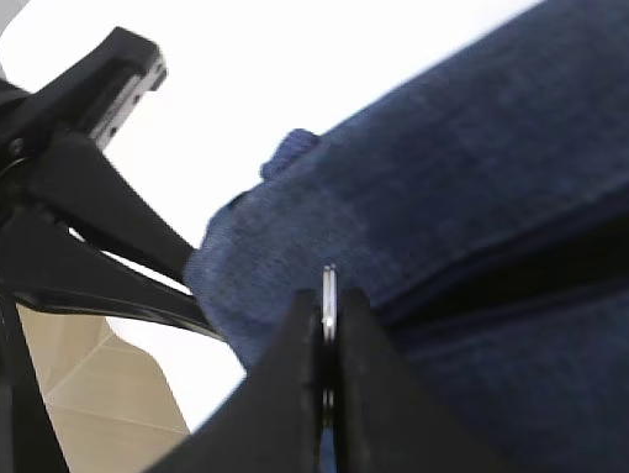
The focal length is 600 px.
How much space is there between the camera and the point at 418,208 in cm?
13.4

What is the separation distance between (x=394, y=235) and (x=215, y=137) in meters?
0.335

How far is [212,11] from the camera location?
0.490m

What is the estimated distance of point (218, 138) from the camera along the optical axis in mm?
446

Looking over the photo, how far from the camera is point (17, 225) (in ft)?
0.599

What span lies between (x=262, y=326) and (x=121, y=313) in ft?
0.191

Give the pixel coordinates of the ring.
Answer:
(327, 290)

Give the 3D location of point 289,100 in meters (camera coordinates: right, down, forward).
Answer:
(-0.018, -0.096, 0.423)

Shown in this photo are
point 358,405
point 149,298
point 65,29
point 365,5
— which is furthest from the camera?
point 65,29

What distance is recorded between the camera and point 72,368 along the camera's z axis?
1.529m

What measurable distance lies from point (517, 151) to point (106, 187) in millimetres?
126

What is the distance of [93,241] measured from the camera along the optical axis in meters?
0.195

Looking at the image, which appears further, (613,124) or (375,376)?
(613,124)

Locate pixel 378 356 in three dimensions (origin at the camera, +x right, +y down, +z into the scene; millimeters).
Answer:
(10, 18, 92)

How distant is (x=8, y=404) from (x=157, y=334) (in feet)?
0.402

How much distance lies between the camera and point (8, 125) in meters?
0.190

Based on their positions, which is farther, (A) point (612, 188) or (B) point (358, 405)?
(A) point (612, 188)

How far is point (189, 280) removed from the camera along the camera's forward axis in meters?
0.179
